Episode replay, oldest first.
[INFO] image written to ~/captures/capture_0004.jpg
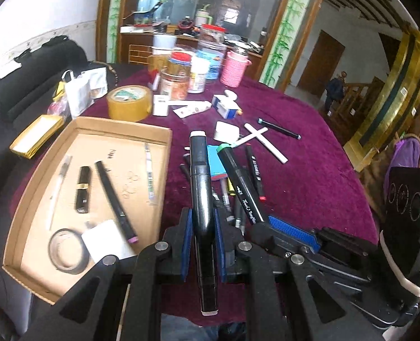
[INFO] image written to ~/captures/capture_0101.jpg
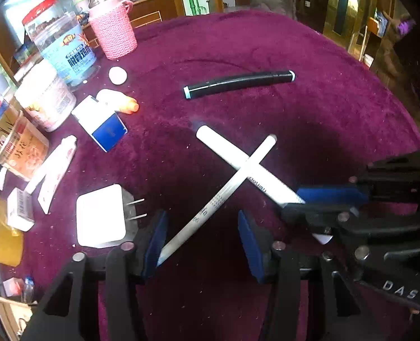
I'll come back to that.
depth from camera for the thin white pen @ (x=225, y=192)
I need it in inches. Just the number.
5
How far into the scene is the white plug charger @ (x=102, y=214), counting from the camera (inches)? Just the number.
4
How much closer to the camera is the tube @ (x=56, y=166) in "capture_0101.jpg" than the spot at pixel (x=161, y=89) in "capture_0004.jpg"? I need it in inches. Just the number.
11
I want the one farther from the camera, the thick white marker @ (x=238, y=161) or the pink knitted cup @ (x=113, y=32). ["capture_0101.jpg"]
pink knitted cup
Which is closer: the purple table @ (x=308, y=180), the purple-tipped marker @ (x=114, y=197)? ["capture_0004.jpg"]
purple-tipped marker
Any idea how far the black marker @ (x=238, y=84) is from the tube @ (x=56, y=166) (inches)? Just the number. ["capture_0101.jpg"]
10
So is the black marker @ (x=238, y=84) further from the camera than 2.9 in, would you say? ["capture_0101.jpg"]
Yes.
